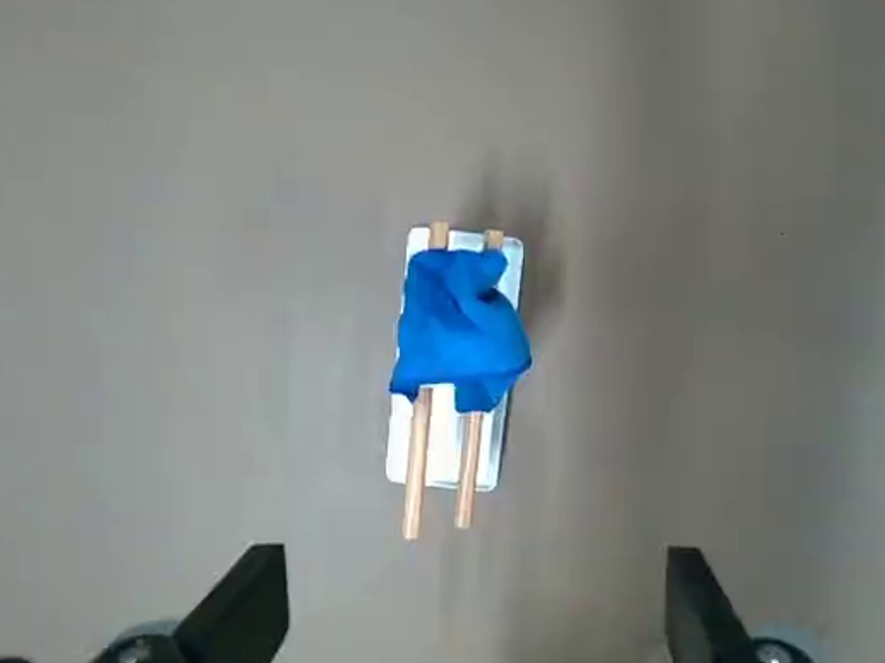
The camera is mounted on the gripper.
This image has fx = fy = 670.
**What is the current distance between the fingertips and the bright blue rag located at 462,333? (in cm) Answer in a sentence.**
From the fingertips, the distance to the bright blue rag located at 462,333 comes to 28.3 cm.

